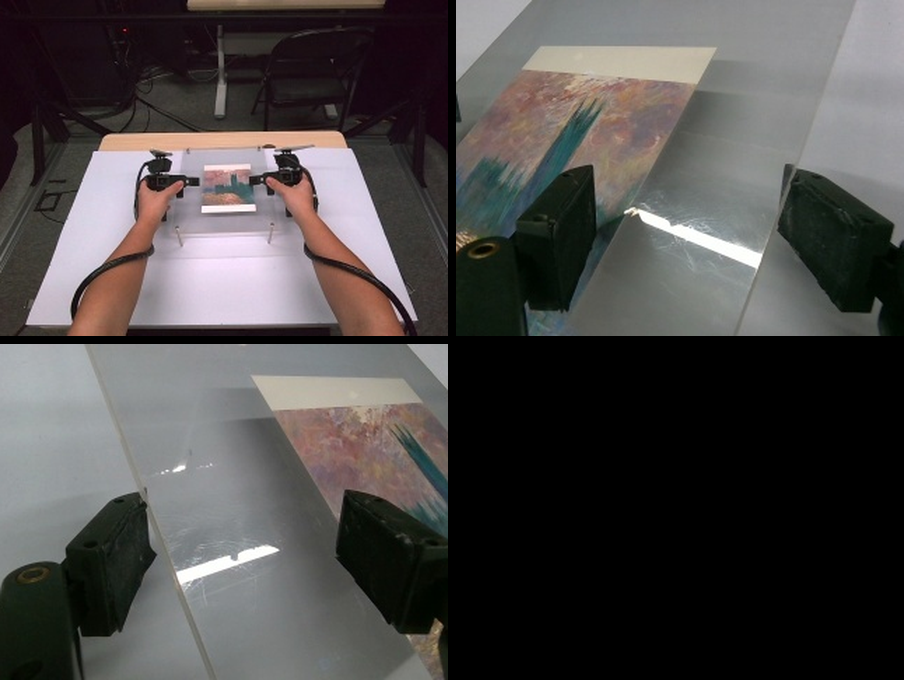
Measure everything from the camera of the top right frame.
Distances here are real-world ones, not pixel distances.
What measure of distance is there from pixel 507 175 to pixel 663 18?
5.31 inches

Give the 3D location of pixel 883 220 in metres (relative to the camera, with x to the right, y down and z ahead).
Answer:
(0.043, 0.011, 0.067)

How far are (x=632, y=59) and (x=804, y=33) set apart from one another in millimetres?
83

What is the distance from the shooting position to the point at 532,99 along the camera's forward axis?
16.6 centimetres

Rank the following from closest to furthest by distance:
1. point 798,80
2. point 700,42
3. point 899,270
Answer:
point 899,270, point 798,80, point 700,42

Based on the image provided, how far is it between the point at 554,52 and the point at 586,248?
0.501 ft

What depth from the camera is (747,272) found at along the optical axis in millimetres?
86

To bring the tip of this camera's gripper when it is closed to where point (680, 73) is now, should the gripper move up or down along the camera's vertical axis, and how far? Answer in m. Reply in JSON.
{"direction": "up", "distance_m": 0.044}

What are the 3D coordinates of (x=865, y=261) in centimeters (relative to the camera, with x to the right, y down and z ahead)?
(3.9, 2.0, 6.7)

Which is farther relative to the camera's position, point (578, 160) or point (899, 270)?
point (578, 160)

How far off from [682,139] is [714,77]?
4.8cm

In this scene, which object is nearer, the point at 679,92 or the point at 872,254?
the point at 872,254

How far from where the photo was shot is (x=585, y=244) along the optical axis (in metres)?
0.080

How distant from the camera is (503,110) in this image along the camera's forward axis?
0.172 meters

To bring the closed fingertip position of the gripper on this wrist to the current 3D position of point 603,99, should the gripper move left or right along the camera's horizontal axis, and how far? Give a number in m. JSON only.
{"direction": "left", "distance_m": 0.039}

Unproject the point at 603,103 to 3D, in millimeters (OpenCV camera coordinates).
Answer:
(-36, -31, 141)

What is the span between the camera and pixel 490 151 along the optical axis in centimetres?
15.3

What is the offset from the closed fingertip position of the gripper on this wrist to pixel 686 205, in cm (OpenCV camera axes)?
(0.0, 0.5, -1.6)

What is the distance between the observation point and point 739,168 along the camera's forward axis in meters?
0.101

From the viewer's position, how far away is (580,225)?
76mm

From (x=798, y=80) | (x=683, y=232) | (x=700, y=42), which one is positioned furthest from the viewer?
(x=700, y=42)

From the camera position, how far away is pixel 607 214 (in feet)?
0.296

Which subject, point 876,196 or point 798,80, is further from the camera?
point 798,80

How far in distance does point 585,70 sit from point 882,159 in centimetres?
14.3

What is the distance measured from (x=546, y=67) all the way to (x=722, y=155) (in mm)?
134

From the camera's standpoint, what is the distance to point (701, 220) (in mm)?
94

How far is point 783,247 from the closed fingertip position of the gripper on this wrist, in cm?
4.4
